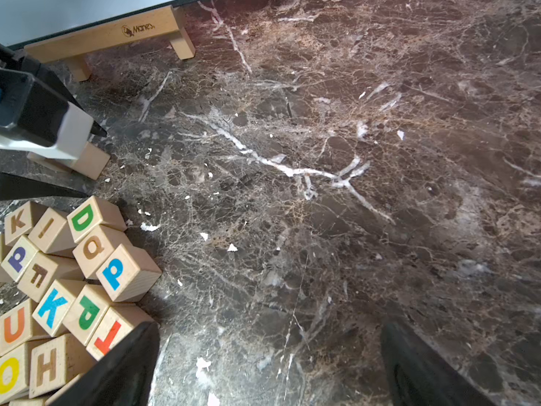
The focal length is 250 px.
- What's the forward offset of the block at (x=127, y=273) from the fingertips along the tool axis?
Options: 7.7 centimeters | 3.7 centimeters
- 7.7 centimeters
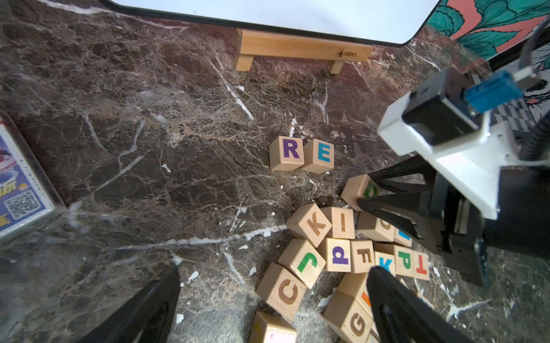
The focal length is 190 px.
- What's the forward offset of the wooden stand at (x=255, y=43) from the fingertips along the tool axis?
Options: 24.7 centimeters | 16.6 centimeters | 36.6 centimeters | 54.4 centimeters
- 16.6 centimeters
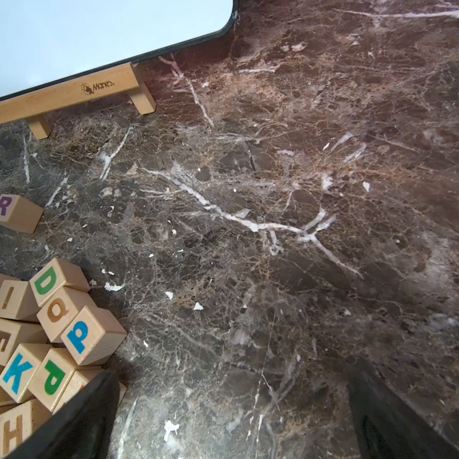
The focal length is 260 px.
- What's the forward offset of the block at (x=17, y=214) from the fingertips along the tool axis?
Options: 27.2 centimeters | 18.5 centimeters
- 18.5 centimeters
